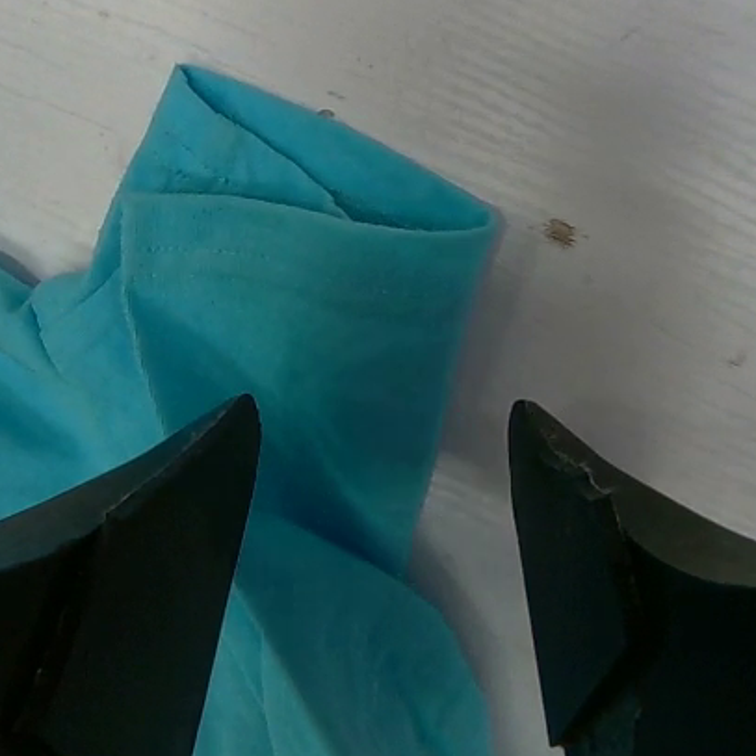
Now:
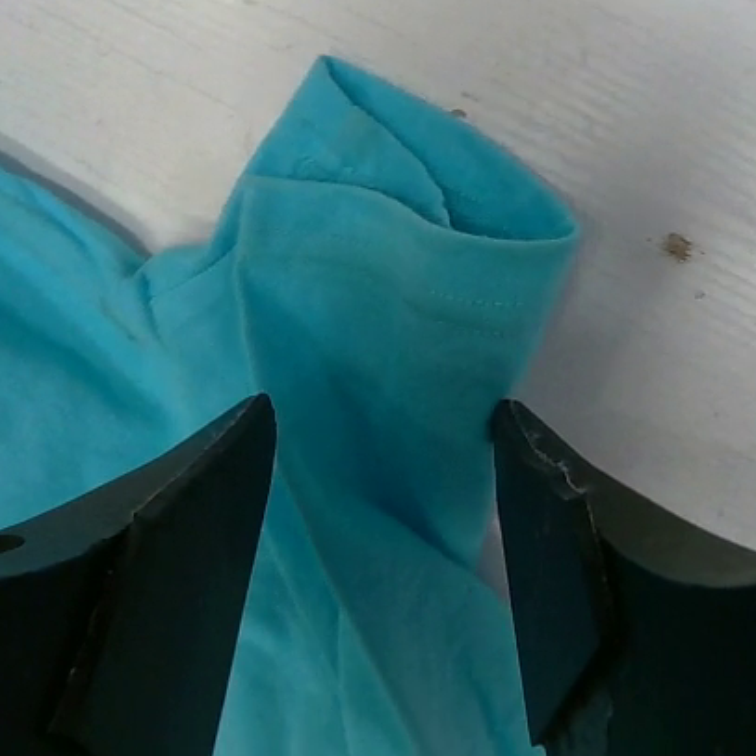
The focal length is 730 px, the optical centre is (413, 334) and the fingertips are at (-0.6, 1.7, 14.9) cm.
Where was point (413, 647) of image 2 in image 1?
[334, 660]
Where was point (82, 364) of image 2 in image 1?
out of view
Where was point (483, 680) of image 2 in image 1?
[412, 689]
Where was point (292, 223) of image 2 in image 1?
[175, 239]
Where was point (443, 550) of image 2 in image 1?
[364, 558]
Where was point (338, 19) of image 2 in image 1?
[194, 25]
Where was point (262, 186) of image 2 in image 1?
[139, 204]
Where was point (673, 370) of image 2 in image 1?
[569, 357]
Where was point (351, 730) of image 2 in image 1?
[279, 750]
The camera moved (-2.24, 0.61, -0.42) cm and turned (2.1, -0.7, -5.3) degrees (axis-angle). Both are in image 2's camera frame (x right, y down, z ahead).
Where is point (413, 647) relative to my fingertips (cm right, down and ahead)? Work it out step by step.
Match in image 1: (334, 660)
Lens distortion: small
With the camera's turn undone = (334, 660) rotated by (-2.1, 0.7, 5.3) degrees = (310, 684)
Shift in x = 310 - 413 = -103 px
Pixels from centre = 310 - 413 = -103 px
Depth = (focal length * move right - pixels from centre * move ahead) / shift = (730 * (-2.24) - (-103) * (-0.42)) / (-103) = (-1635.2 - 43.26) / (-103) = -1678.46 / (-103) = 16.3 cm
Right of the camera = (x - centre x) * depth / focal length = (413 - 413) * 16.3 / 730 = 0.0 cm
Down from the camera = (y - centre y) * depth / focal length = (647 - 334) * 16.3 / 730 = 7.0 cm
From the fingertips = (right, down, depth) - fingertips = (0.0, 7.0, 16.3) - (-0.6, 1.7, 14.9) = (0.6, 5.3, 1.4) cm
Between the fingers? no
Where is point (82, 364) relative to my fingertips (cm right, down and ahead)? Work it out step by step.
Match in image 1: out of view, so can't triangulate
Depth ~ 19.4 cm
Right of the camera = (x - centre x) * depth / focal length = (82 - 413) * 19.4 / 730 = -8.8 cm
Down from the camera = (y - centre y) * depth / focal length = (364 - 334) * 19.4 / 730 = 0.8 cm
From the fingertips = (right, down, depth) - fingertips = (-8.8, 0.8, 19.4) - (-0.6, 1.7, 14.9) = (-8.2, -0.9, 4.5) cm
Between the fingers? no
